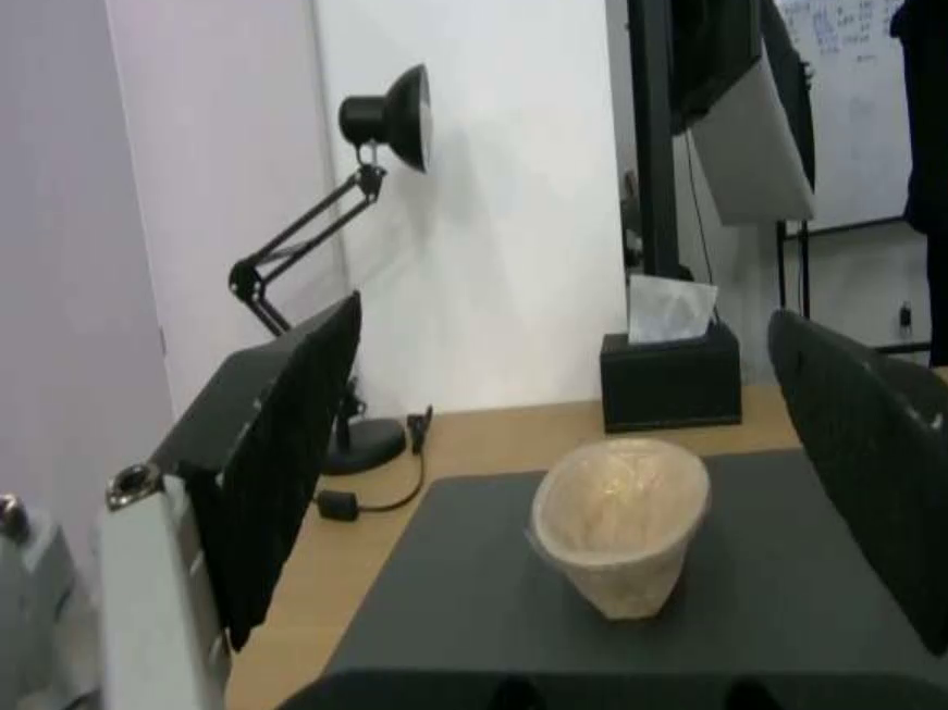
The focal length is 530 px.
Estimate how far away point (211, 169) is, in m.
1.023
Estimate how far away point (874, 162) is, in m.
2.657
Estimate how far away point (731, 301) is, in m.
3.044
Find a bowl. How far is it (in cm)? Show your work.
Location: (619, 525)
Edge pixels: (537, 489), (686, 550)
Size in pixels = √((686 - 537)² + (550 - 489)²) = 161 px
True size ≈ 14.4 cm
Depth = focal length × true size / size in pixels = 530 × 14.4 / 161 = 47.4 cm
